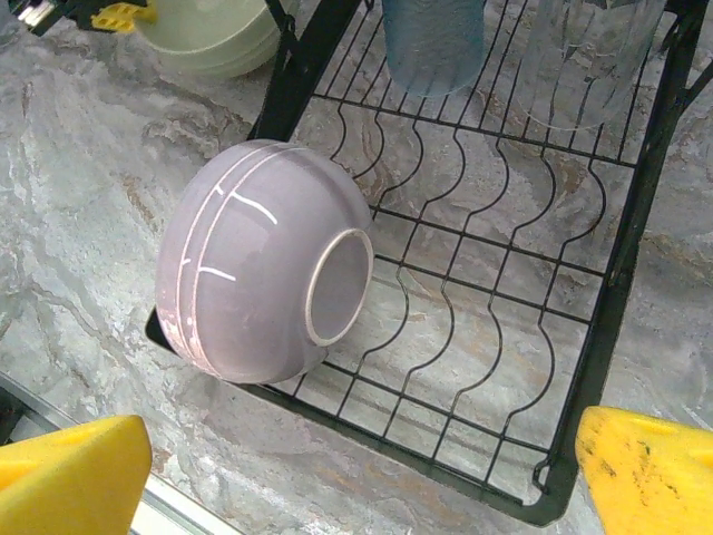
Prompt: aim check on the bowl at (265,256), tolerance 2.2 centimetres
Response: no

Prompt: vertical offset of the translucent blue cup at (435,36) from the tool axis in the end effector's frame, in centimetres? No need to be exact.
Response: up 9 centimetres

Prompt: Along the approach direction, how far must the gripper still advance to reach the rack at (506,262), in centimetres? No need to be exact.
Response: 24 centimetres

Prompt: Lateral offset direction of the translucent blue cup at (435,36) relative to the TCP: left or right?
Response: right

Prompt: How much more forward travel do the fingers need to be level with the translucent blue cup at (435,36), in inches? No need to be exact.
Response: 12 inches

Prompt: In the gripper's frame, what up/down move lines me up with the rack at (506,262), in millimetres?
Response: down 69 millimetres

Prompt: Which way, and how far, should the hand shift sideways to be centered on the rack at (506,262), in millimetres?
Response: right 116 millimetres

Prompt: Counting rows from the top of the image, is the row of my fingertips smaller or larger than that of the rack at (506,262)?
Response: larger

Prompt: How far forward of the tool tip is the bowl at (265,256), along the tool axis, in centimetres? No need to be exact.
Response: 13 centimetres

